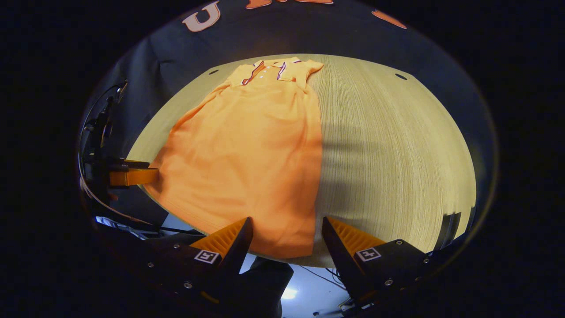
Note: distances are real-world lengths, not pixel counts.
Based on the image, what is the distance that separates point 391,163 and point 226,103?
323mm

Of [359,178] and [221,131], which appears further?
[221,131]

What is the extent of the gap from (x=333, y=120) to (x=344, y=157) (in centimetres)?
7.3

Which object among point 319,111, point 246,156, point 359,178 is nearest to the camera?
point 359,178

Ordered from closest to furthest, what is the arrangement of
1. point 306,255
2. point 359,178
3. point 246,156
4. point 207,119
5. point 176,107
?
1. point 306,255
2. point 359,178
3. point 246,156
4. point 207,119
5. point 176,107

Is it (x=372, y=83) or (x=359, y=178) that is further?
(x=372, y=83)

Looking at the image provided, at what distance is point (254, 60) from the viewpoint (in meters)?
0.46

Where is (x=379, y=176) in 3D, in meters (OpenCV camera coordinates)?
(0.118, 0.019, 0.145)

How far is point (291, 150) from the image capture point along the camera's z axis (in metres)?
0.18

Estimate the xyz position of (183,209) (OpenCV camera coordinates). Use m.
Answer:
(-0.142, 0.076, 0.155)

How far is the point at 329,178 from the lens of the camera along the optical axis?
0.510ft

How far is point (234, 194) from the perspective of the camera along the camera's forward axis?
159 mm

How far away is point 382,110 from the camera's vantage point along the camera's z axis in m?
0.20

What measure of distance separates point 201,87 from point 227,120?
1.104 feet

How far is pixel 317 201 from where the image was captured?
0.474ft

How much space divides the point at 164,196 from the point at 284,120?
0.808 feet

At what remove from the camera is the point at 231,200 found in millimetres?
155

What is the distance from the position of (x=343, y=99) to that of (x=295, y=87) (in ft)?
0.34

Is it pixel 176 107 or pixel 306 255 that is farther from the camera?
pixel 176 107

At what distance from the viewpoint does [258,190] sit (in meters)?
0.16

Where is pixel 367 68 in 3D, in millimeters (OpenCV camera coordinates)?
(295, -375, 319)

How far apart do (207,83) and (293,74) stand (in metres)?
0.34

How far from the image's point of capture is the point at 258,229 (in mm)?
134
